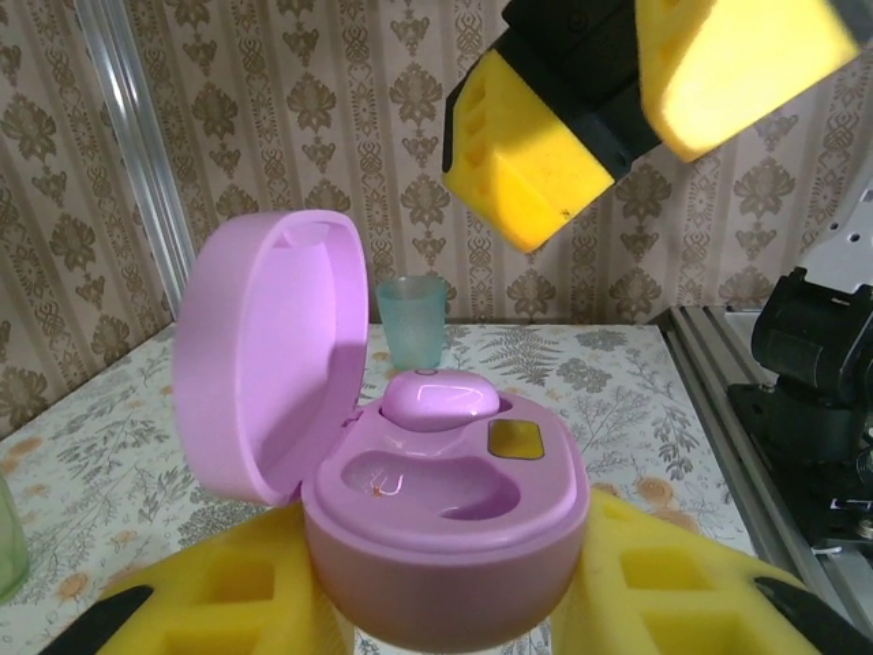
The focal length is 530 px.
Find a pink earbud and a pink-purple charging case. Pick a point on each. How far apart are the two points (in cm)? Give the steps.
Pink earbud: at (438, 399), depth ≈ 9.1 cm
Pink-purple charging case: at (437, 534), depth ≈ 5.8 cm
Gap across the image ≈ 1.0 cm
Depth gap = 9.1 - 5.8 = 3.3 cm
Total distance = √(gap across the image² + depth gap²) = √(1.0² + 3.3²) = 3.4 cm
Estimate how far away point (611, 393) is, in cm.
54.8
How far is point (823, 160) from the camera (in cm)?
62.1
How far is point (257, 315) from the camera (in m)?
0.076
